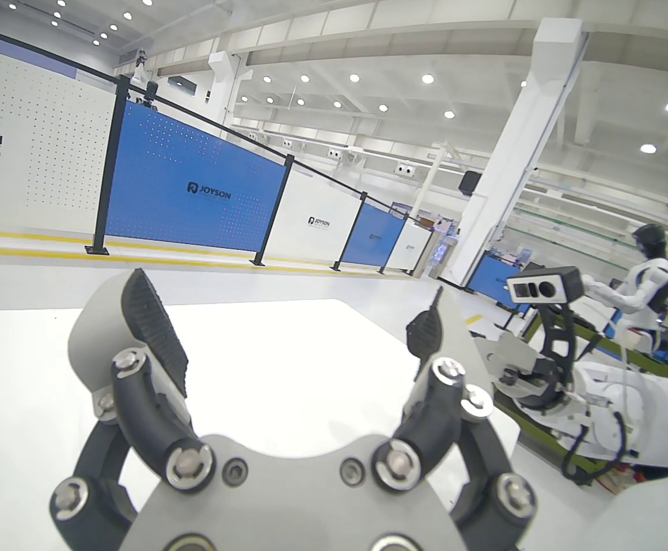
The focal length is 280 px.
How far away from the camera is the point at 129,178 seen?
1.759 m

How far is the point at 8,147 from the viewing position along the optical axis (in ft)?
4.094

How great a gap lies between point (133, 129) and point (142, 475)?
7.077 feet

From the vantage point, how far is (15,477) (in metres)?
0.180

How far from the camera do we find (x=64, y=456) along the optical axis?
217mm

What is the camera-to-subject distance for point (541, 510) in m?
1.328

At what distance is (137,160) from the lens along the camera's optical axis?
5.735ft

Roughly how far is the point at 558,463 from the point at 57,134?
3.694 m

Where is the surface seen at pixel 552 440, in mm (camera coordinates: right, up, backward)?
(1356, -1020, -1728)

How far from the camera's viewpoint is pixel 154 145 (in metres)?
1.778

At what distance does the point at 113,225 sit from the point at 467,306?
18.746 ft

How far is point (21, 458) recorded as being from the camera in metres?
0.195

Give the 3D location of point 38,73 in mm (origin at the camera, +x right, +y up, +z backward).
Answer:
(-1621, 1133, -1213)

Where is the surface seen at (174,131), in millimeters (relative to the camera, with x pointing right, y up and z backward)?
(-1139, 1037, -1835)

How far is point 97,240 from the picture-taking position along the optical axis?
68.88 inches
